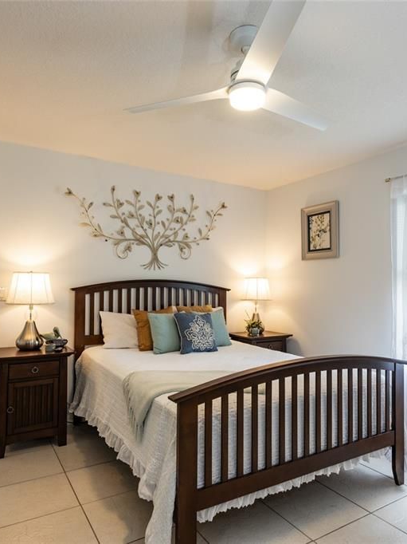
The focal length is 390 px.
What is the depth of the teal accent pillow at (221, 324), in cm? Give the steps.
Opposite edges: (217, 307), (224, 346)
True size ~ 38.4 cm
Size in pixels = sqrt((224 - 217)**2 + (346 - 307)**2) = 40 px
Depth = focal length * true size / size in pixels = 390 * 38.4 / 40 = 374.4 cm
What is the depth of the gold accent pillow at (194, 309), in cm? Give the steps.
Opposite edges: (176, 310), (212, 308)
True size ~ 36.6 cm
Size in pixels = sqrt((212 - 176)**2 + (310 - 308)**2) = 36 px
Depth = focal length * true size / size in pixels = 390 * 36.6 / 36 = 396.5 cm
